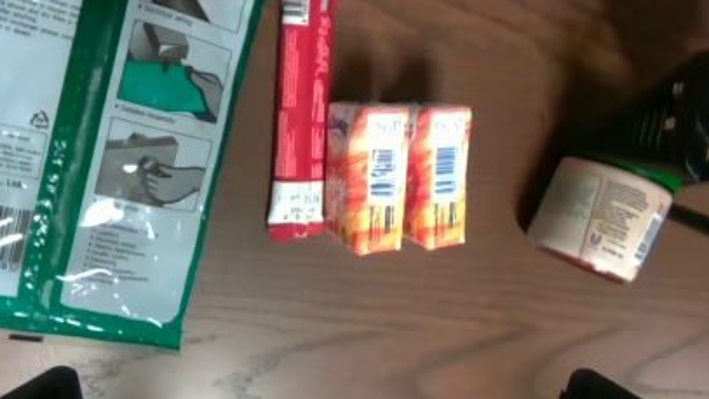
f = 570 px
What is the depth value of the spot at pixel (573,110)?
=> 38.1 centimetres
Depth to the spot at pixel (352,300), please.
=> 35.0 centimetres
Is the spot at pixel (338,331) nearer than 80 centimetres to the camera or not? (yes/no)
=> yes
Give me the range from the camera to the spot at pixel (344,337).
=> 35.4 centimetres
